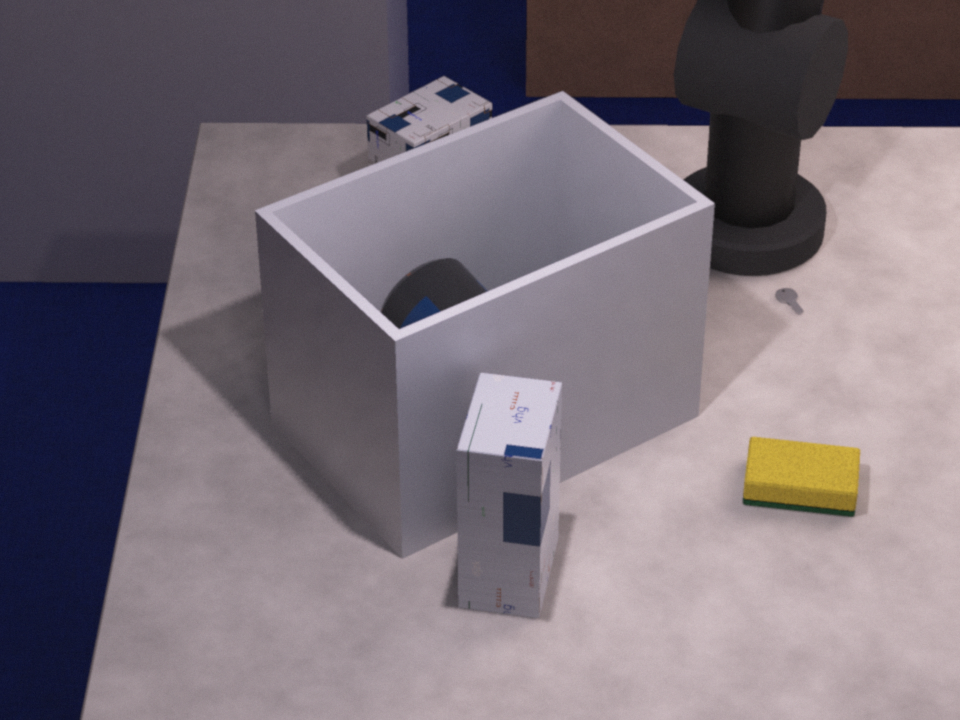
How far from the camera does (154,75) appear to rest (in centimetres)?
315.5

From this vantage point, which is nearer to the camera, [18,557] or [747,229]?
[747,229]

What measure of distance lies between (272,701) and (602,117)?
85.02 inches

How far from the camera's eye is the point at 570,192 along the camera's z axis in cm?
196.7

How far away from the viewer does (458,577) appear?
68.90 inches

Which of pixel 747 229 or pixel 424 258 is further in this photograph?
pixel 747 229

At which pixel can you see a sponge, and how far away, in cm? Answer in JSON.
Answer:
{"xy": [802, 476], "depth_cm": 184.8}

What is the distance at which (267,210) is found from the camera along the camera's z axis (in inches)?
70.93

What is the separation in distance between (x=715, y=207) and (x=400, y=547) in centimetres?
49.6

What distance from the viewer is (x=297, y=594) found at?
1783 mm

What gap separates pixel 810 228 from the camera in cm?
209.6

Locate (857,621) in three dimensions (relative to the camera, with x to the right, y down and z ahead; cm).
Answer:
(28.9, 20.0, 175.9)

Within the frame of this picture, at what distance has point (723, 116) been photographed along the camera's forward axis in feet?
6.691

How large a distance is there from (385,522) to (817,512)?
0.348 m

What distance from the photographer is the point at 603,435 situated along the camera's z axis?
6.174ft

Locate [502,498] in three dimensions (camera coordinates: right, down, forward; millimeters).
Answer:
(17, 102, 1690)

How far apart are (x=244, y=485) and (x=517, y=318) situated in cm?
29.3

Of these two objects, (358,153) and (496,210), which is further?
(358,153)
